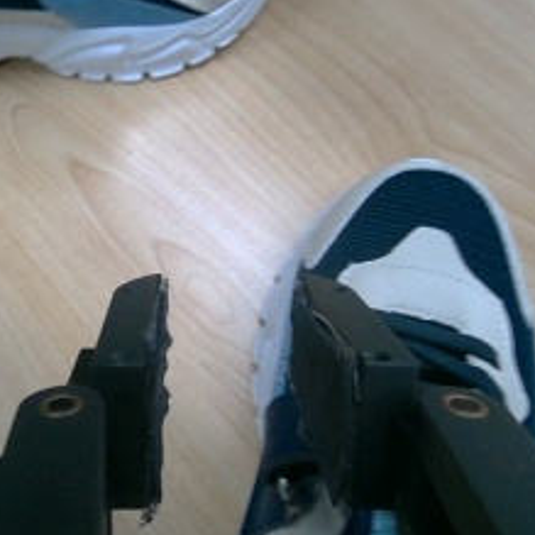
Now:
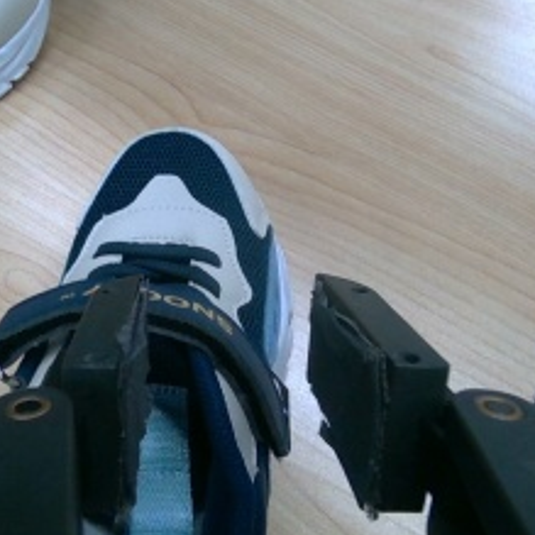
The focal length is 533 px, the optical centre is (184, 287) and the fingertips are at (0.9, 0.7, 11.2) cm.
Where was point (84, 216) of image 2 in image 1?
[319, 252]
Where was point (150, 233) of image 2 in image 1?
[411, 301]
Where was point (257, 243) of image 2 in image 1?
[526, 334]
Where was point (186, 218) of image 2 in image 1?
[456, 292]
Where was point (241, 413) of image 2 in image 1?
out of view
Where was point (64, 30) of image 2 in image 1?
out of view
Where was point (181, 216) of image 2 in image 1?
[450, 287]
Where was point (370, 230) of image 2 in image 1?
out of view
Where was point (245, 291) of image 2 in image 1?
[521, 401]
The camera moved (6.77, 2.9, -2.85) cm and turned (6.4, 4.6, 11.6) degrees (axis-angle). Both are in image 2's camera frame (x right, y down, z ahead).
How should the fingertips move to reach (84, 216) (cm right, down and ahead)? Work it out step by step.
In image 1: (319, 252)
Lens distortion: small
With the camera's turn undone = (319, 252) rotated by (-6.4, -4.6, -11.6) degrees = (271, 290)
Shift in x = 271 − 84 = 187 px
Pixels from centre = 271 − 184 = 87 px
Depth = (focal length × move right − pixels from centre × move ahead) ÷ shift = (533 × 6.77 − 87 × (-2.85)) ÷ 187 = (3608.41 − (-247.95)) ÷ 187 = 3856.36 ÷ 187 = 20.6 cm
Right of the camera = (x − centre x) × depth ÷ focal length = (84 − 184) × 20.6 ÷ 533 = -3.9 cm
Down from the camera = (y − centre y) × depth ÷ focal length = (216 − 287) × 20.6 ÷ 533 = -2.7 cm
Offset = (right, down, depth) − fingertips = (-3.9, -2.7, 20.6) − (0.9, 0.7, 11.2) = (-4.8, -3.4, 9.4) cm
Is that point where the fingertips would close? no
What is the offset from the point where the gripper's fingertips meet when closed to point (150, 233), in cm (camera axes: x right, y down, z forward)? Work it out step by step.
In image 1: (411, 301)
Lens distortion: small
With the camera's turn undone = (411, 301) rotated by (-6.4, -4.6, -11.6) degrees = (367, 319)
Shift in x = 367 − 150 = 217 px
Pixels from centre = 367 − 184 = 183 px
Depth = (focal length × move right − pixels from centre × move ahead) ÷ shift = (533 × 6.77 − 183 × (-2.85)) ÷ 217 = (3608.41 − (-521.55)) ÷ 217 = 4129.96 ÷ 217 = 19.0 cm
Right of the camera = (x − centre x) × depth ÷ focal length = (150 − 184) × 19.0 ÷ 533 = -1.2 cm
Down from the camera = (y − centre y) × depth ÷ focal length = (233 − 287) × 19.0 ÷ 533 = -1.9 cm
Offset = (right, down, depth) − fingertips = (-1.2, -1.9, 19.0) − (0.9, 0.7, 11.2) = (-2.1, -2.6, 7.8) cm
Is that point where the fingertips would close? no
